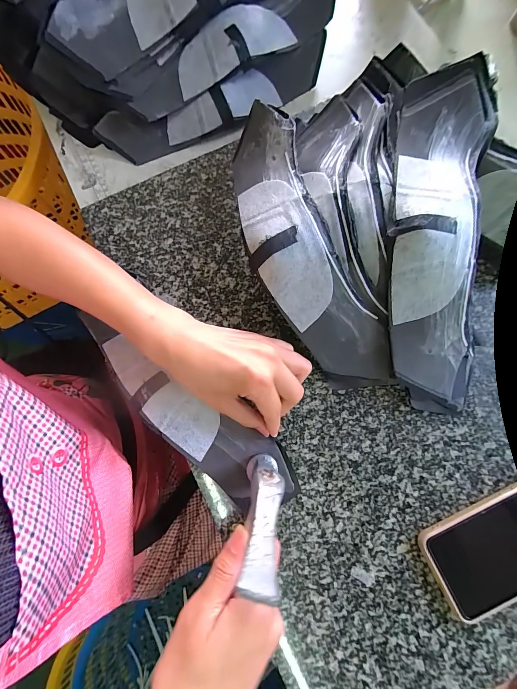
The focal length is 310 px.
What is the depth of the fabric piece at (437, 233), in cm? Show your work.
Endpoints: (457, 62), (423, 411)
Physical span ≈ 31.0 cm
Span in the image = √((457 − 423)² + (411 − 62)²) = 351 px
Depth = focal length × physical span ÷ span in the image = 310 × 31.0 ÷ 351 = 27.4 cm
